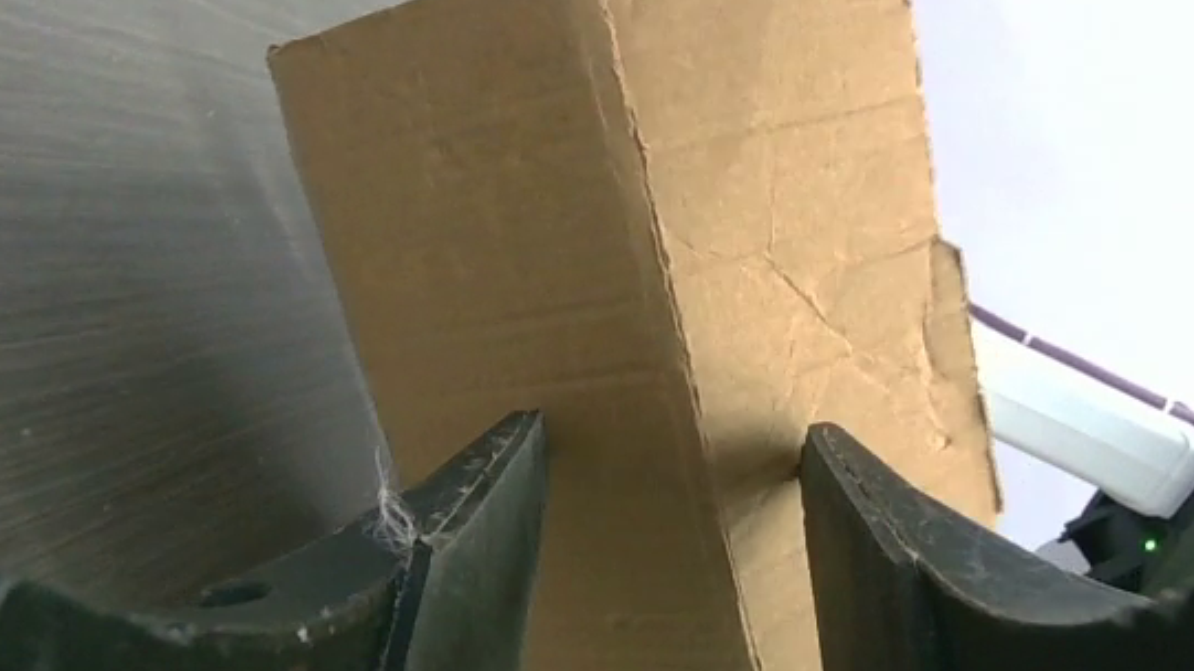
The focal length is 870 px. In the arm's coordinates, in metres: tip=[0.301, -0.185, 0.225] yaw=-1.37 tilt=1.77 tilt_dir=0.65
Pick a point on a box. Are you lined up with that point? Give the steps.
Box: at (621, 188)
Where the gripper would land, going straight down: (666, 424)
Error right in the picture: about -0.040 m
Error up in the picture: about 0.006 m
Picture right, in the arm's axes = (cos(yaw), sin(yaw)) = (cos(-1.37), sin(-1.37)) = (0.199, -0.980)
Picture up, in the arm's axes = (-sin(yaw), cos(yaw)) = (0.980, 0.199)
Move = error right * picture right + error up * picture up = -0.040 * (0.199, -0.980) + 0.006 * (0.980, 0.199) = (-0.002, 0.040) m
Target = tip + move = (0.301, -0.185) + (-0.002, 0.040) = (0.299, -0.145) m
Distance to move = sqrt((-0.002)^2 + 0.040^2) = 0.040 m
Lined up (within 0.02 m)? 0.040 >= 0.02, so no
